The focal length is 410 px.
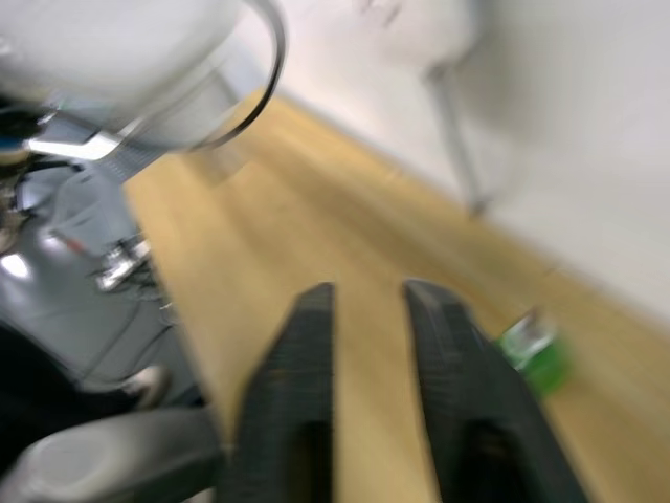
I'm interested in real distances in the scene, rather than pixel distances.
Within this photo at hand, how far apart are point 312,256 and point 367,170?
12.1cm

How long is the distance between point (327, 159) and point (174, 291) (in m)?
0.231

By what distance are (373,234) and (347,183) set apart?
82 mm

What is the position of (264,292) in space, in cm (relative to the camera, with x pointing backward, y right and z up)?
(-40.4, -7.0, -4.4)

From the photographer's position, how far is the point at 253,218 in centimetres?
47.4

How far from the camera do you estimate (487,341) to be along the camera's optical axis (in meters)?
0.072

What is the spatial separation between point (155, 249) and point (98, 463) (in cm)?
23.2

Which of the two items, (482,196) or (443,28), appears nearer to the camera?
(443,28)

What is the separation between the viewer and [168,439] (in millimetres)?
456

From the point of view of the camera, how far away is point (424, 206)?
402mm

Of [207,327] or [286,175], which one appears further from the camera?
[286,175]

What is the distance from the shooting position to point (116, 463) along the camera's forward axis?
1.301ft

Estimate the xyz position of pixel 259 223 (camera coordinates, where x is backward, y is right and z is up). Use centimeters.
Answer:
(-46.6, -8.7, 2.8)

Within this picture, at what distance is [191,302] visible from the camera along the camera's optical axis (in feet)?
1.405

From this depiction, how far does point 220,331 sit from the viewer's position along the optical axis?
0.394 meters

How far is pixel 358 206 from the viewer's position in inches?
16.99

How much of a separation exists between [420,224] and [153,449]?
36.6 cm

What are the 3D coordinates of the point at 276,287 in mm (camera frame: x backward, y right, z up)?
(-403, -58, -39)

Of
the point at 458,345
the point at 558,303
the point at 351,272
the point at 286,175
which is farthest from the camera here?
the point at 286,175

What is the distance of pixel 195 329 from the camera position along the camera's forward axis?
1.329ft

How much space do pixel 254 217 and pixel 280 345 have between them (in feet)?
1.356

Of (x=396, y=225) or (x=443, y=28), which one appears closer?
(x=443, y=28)

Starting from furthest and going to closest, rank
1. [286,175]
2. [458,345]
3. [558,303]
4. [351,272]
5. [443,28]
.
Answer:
[286,175], [351,272], [558,303], [443,28], [458,345]
